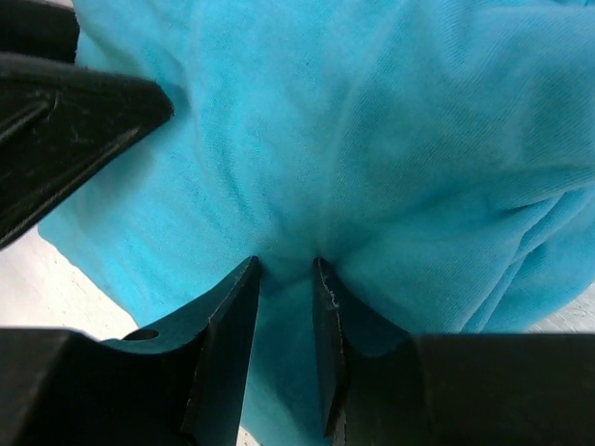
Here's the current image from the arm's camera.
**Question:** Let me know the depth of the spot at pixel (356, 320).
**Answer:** 87mm

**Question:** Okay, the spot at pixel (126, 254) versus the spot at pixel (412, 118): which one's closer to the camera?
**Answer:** the spot at pixel (412, 118)

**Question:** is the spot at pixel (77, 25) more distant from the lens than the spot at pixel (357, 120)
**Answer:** yes

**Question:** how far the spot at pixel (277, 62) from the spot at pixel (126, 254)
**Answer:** 110mm

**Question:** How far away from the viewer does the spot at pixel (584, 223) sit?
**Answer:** 101mm

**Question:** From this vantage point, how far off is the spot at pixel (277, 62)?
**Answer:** 118mm

